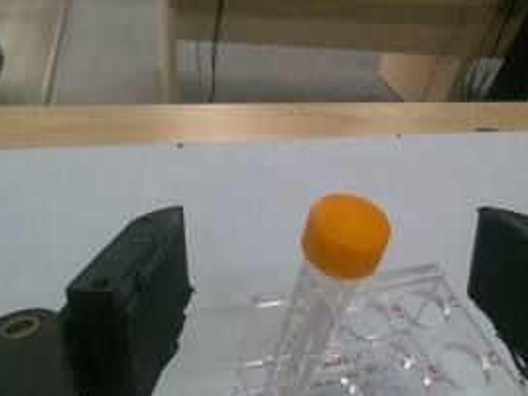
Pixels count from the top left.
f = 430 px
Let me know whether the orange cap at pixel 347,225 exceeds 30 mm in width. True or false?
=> false
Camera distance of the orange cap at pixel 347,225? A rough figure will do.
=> 104 mm
